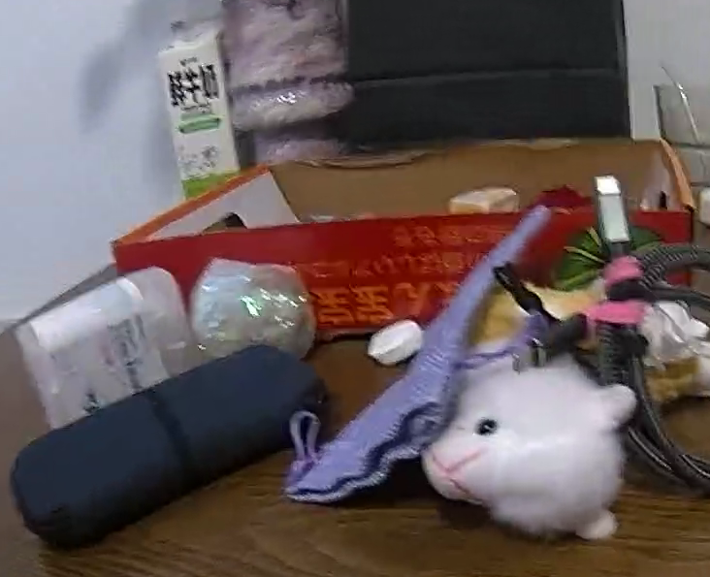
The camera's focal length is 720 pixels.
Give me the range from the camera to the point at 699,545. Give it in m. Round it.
0.20
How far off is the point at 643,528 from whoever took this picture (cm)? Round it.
21
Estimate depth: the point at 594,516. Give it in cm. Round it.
20
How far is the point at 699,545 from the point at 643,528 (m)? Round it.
0.02
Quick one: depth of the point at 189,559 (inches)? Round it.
9
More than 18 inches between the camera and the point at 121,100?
Yes.
